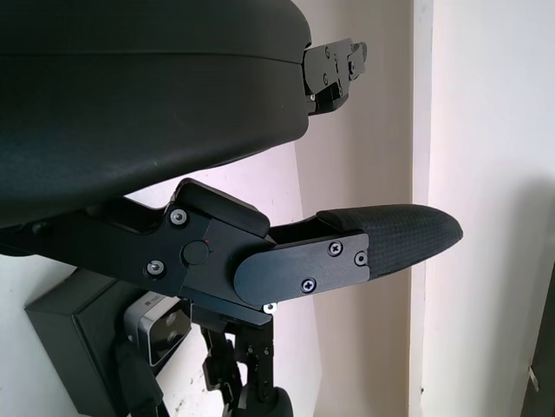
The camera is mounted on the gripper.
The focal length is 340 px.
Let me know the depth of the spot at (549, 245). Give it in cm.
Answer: 45.1cm
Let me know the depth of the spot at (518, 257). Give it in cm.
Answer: 47.1cm
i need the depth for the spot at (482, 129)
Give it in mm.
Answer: 421mm
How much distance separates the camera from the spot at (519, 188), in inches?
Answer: 17.1in
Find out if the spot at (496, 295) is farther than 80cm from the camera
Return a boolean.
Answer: False
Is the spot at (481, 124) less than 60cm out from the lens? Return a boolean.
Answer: True
